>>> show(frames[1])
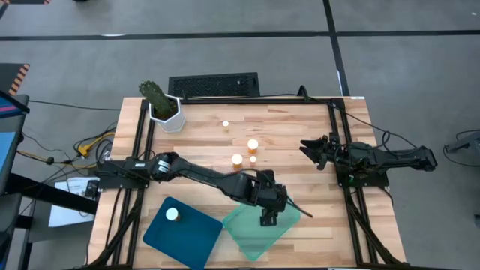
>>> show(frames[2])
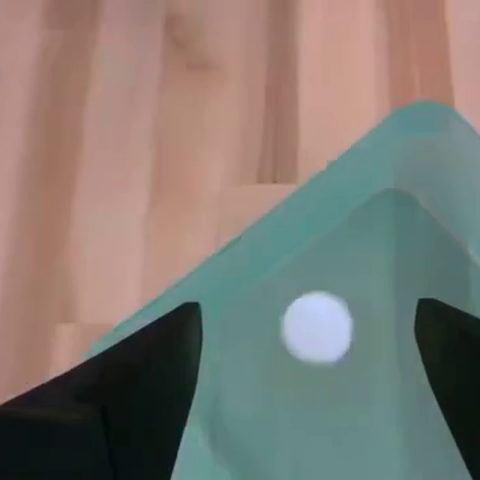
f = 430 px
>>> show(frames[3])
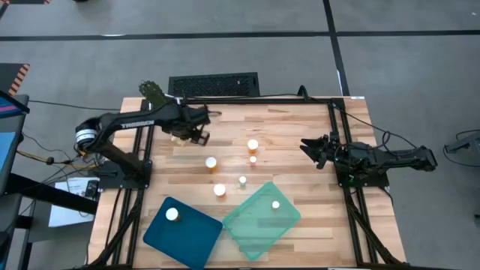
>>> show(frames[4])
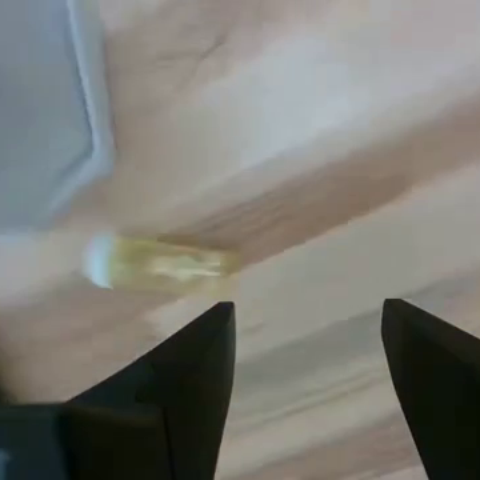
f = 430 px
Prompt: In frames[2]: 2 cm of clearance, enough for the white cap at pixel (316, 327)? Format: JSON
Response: {"answer": false}

